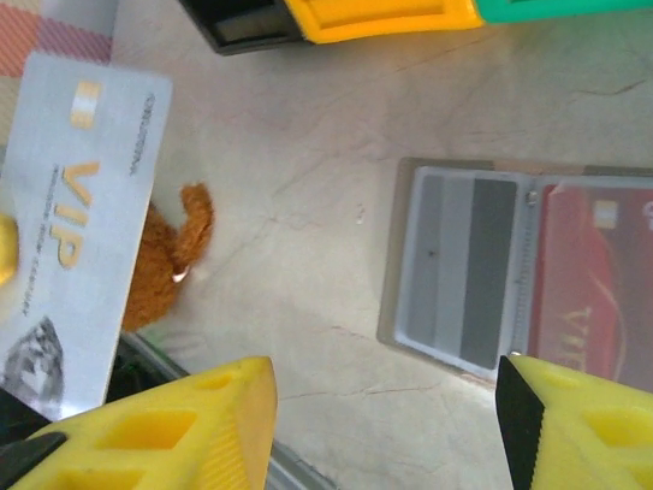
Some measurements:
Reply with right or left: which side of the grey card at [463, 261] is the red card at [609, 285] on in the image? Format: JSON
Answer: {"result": "right"}
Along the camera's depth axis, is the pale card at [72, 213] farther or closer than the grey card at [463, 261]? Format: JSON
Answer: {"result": "closer"}
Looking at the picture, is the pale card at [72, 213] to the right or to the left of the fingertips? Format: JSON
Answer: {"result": "left"}
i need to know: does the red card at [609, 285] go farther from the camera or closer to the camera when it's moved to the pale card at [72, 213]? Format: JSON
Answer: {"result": "closer"}
